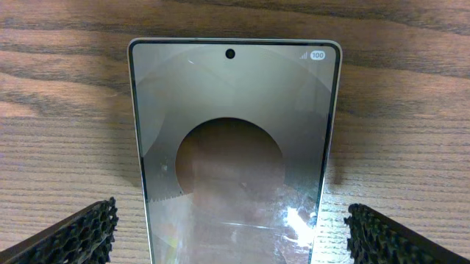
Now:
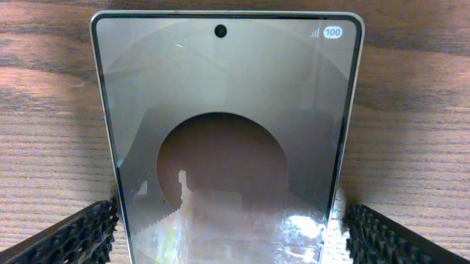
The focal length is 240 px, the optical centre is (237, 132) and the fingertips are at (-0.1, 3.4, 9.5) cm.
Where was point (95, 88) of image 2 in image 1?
[126, 98]
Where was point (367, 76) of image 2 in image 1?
[348, 89]
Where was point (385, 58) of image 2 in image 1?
[362, 74]
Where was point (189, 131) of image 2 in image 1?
[203, 133]
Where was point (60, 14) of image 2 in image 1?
[102, 39]
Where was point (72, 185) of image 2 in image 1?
[101, 180]
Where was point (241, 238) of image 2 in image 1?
[245, 224]
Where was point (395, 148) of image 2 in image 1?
[374, 148]
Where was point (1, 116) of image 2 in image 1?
[46, 120]
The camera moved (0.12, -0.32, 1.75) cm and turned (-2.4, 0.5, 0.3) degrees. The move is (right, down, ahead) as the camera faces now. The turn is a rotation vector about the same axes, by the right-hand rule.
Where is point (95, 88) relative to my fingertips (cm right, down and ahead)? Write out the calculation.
Match in image 1: (126, 98)
Lens distortion: small
With the camera's turn undone = (126, 98) rotated by (2.4, -0.5, -0.3) degrees = (122, 88)
Disparity in x = 122 − 95 = 27 px
Pixels from centre = 122 − 237 = -115 px
Depth = (focal length × move right − pixels from centre × move ahead) / disparity = (240 × 0.12 − (-115) × 1.75) / 27 = (28.8 − (-201.25)) / 27 = 230.05 / 27 = 8.5 cm
Right of the camera = (x − centre x) × depth / focal length = (95 − 237) × 8.5 / 240 = -5.0 cm
Down from the camera = (y − centre y) × depth / focal length = (88 − 132) × 8.5 / 240 = -1.6 cm
From the fingertips = (right, down, depth) − fingertips = (-5.0, -1.6, 8.5) − (-0.1, 3.4, 9.5) = (-4.9, -5.0, -1.0) cm
Between the fingers? no
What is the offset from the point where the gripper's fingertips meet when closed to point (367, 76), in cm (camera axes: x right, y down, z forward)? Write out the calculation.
Match in image 1: (348, 89)
Lens distortion: small
With the camera's turn undone = (348, 89) rotated by (2.4, -0.5, -0.3) degrees = (346, 78)
Disparity in x = 346 − 367 = -21 px
Pixels from centre = 346 − 237 = 109 px
Depth = (focal length × move right − pixels from centre × move ahead) / disparity = (240 × 0.12 − 109 × 1.75) / (-21) = (28.8 − 190.75) / (-21) = -161.95 / (-21) = 7.7 cm
Right of the camera = (x − centre x) × depth / focal length = (367 − 237) × 7.7 / 240 = 4.2 cm
Down from the camera = (y − centre y) × depth / focal length = (76 − 132) × 7.7 / 240 = -1.8 cm
From the fingertips = (right, down, depth) − fingertips = (4.2, -1.8, 7.7) − (-0.1, 3.4, 9.5) = (4.3, -5.2, -1.8) cm
Between the fingers? no
